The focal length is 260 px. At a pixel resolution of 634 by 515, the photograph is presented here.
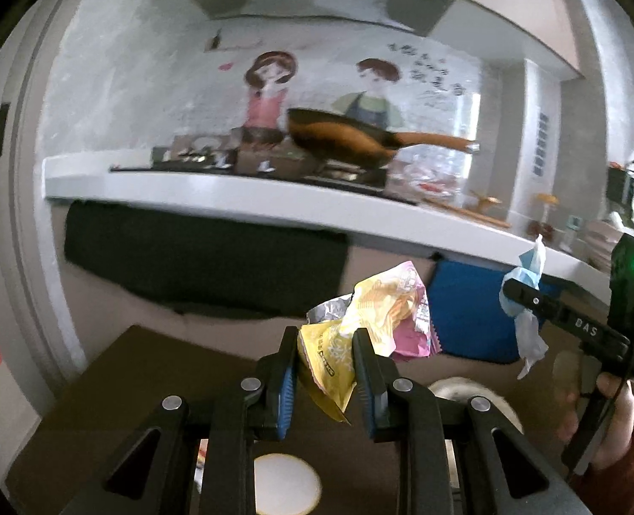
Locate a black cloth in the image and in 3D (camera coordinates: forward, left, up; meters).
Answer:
[196, 259], at (0.416, 0.206, -0.002)

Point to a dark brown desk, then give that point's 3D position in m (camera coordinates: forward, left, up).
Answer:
(125, 386), at (0.330, 0.346, -0.226)

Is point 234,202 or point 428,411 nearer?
point 428,411

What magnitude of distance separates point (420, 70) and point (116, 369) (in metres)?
1.270

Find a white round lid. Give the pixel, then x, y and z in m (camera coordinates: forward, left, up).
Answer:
(285, 485), at (0.243, 0.044, -0.298)

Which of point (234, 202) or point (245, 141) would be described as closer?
point (234, 202)

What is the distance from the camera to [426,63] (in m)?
0.736

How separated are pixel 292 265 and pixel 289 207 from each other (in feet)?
0.309

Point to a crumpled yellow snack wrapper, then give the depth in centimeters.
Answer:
(346, 344), 11.4 centimeters

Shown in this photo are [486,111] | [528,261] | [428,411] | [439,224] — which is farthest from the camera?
[486,111]

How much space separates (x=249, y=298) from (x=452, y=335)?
392 mm

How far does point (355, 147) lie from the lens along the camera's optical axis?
0.524 meters

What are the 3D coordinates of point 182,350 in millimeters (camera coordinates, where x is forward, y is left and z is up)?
(473, 284, -192)

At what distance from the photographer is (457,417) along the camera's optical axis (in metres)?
0.061

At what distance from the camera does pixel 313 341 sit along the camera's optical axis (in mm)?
111

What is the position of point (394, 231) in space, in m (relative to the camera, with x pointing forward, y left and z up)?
(0.378, -0.116, 0.039)

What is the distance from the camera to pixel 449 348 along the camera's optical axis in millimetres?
464

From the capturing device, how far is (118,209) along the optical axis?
41.1 centimetres

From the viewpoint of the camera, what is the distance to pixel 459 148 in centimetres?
42.2

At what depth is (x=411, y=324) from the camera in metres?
0.143

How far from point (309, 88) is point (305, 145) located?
42.7 cm
